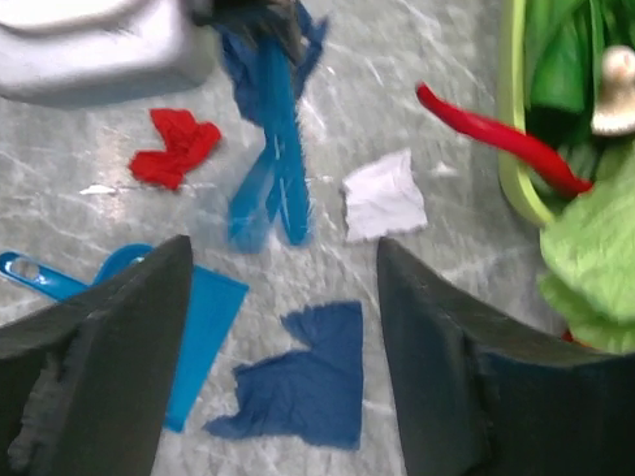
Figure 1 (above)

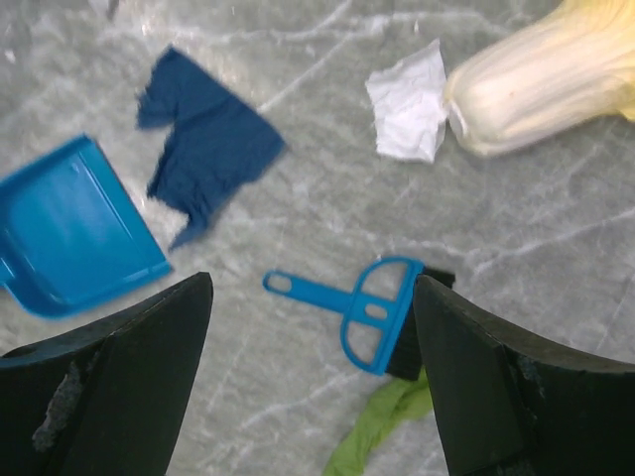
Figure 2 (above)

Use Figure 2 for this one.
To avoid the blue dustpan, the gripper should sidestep right.
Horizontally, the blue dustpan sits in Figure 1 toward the left.
